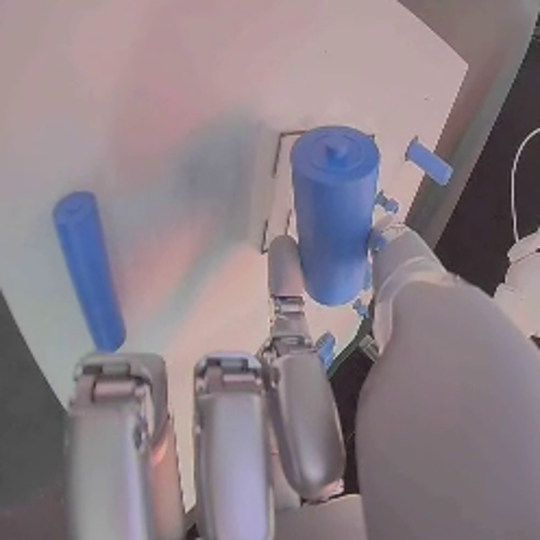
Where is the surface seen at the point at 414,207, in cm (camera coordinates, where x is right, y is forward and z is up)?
(20.2, 38.7, 7.7)

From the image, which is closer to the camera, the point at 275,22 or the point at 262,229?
the point at 275,22

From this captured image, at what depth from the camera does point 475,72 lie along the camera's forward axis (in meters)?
0.288

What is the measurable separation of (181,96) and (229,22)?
2.7 centimetres

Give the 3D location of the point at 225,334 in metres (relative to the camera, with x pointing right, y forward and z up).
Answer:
(-0.030, 0.194, -0.033)

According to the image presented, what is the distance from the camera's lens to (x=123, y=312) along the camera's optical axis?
0.416 feet

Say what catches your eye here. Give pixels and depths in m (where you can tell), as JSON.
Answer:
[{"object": "blue cylinder", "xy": [336, 207]}, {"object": "blue peg", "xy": [88, 268], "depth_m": 0.090}]

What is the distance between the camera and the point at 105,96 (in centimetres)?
8.4

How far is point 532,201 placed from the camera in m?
0.522

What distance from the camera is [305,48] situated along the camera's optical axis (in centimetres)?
12.7

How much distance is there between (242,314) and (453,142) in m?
0.373

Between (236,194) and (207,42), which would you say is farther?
(236,194)

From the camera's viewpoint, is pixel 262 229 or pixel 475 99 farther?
pixel 475 99

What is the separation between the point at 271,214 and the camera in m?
0.156

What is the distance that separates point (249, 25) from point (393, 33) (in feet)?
0.354

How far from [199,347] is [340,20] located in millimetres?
165

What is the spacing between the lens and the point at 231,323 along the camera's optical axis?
195 mm

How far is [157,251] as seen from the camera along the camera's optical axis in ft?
0.418
